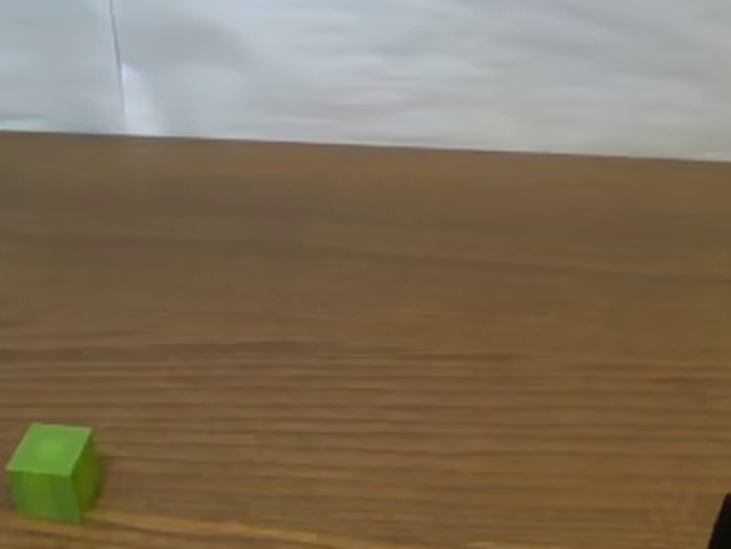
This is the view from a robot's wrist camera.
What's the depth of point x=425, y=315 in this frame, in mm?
Point x=425, y=315 sits about 439 mm away.
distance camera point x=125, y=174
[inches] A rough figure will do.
Its depth is about 23 in.
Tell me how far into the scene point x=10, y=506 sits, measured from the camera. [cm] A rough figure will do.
It's roughly 31 cm from the lens.
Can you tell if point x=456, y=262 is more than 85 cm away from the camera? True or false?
false
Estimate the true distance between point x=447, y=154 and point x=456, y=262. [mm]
Around 161 mm.
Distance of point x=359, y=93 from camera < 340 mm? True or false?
false
